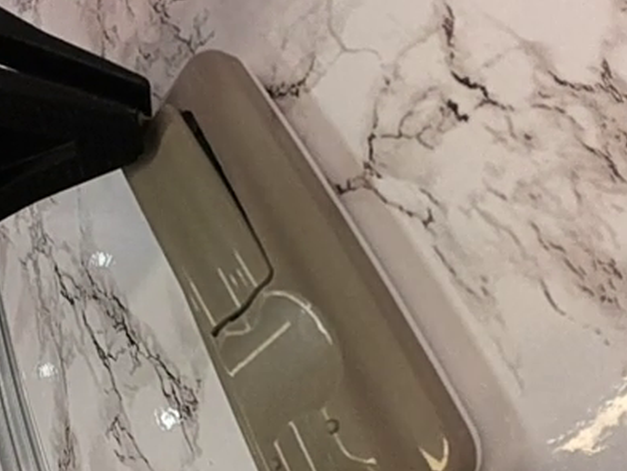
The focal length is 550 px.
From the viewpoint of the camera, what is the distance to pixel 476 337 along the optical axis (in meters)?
0.105

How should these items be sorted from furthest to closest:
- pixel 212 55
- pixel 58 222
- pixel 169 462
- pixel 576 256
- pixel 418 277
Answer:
pixel 58 222 → pixel 169 462 → pixel 212 55 → pixel 418 277 → pixel 576 256

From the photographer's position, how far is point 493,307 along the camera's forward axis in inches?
4.06

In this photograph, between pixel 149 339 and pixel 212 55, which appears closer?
pixel 212 55

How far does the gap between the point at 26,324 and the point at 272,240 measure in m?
0.208

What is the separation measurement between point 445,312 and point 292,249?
3.4 centimetres

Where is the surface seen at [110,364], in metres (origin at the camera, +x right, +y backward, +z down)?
(-0.076, -0.194, 0.049)

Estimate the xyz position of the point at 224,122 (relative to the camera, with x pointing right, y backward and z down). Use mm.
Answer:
(-21, -128, -27)

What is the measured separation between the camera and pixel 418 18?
12.3cm

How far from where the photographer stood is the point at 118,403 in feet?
0.616

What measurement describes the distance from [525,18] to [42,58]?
115 millimetres

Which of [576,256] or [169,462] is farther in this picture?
[169,462]

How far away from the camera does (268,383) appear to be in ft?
0.360

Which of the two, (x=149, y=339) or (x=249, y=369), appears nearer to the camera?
(x=249, y=369)

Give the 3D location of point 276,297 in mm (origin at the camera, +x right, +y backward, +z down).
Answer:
(-7, -111, 13)

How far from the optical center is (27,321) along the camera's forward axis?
0.843 feet

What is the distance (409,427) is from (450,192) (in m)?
0.049

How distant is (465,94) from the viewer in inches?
4.45

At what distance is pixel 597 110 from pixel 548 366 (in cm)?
4.8

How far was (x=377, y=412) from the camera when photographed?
95mm

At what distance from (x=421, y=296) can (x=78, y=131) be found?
0.287 ft

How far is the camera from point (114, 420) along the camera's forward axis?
7.46 inches

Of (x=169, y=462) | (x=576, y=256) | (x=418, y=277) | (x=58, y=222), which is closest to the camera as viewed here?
(x=576, y=256)
